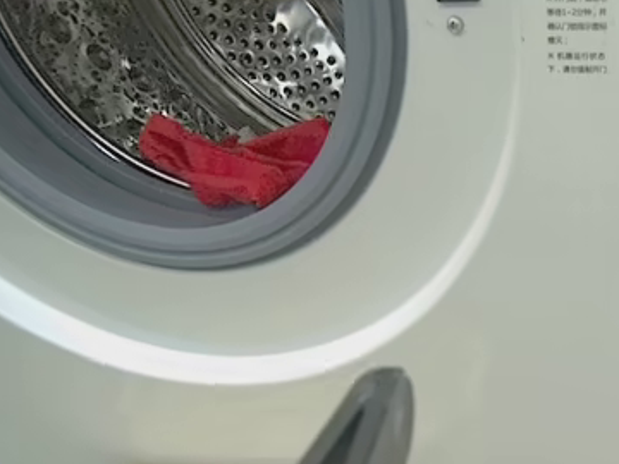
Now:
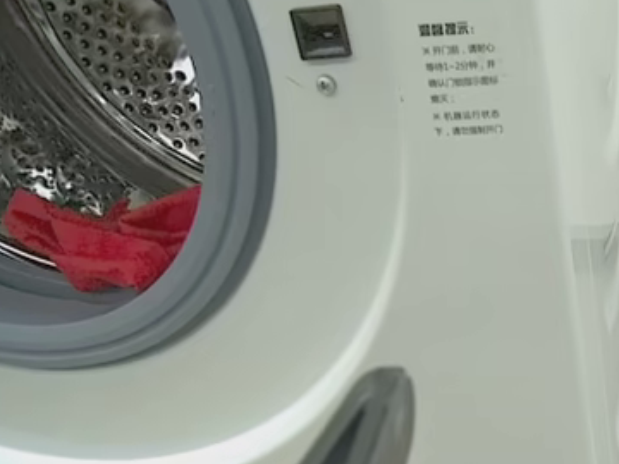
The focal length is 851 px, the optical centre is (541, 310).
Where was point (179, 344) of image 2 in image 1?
[296, 253]
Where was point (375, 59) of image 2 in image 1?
[501, 4]
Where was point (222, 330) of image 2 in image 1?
[335, 242]
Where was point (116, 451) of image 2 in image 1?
[226, 348]
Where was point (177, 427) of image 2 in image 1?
[284, 329]
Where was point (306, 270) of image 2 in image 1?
[417, 191]
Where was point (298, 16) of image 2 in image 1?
out of view
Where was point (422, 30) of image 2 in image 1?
out of view
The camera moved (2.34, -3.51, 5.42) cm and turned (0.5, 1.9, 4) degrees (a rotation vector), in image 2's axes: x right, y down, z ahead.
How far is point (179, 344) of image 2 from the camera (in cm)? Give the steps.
Match in image 1: (296, 253)
Lens distortion: small
Corrected for the turn = (296, 253) rotated by (-0.5, -1.9, -4) degrees = (262, 278)
Disparity in x = 262 - 179 = 83 px
Pixels from centre = 262 - 541 = -279 px
Depth = (focal length * move right - pixels from centre * move ahead) / disparity = (851 * 2.34 - (-279) * 5.42) / 83 = (1991.34 - (-1512.18)) / 83 = 3503.52 / 83 = 42.2 cm
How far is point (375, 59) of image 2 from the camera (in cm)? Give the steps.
Match in image 1: (501, 4)
Lens distortion: small
Corrected for the turn = (501, 4) rotated by (-0.5, -1.9, -4) degrees = (452, 16)
Disparity in x = 452 - 375 = 77 px
Pixels from centre = 452 - 541 = -89 px
Depth = (focal length * move right - pixels from centre * move ahead) / disparity = (851 * 2.34 - (-89) * 5.42) / 77 = (1991.34 - (-482.38)) / 77 = 2473.72 / 77 = 32.1 cm
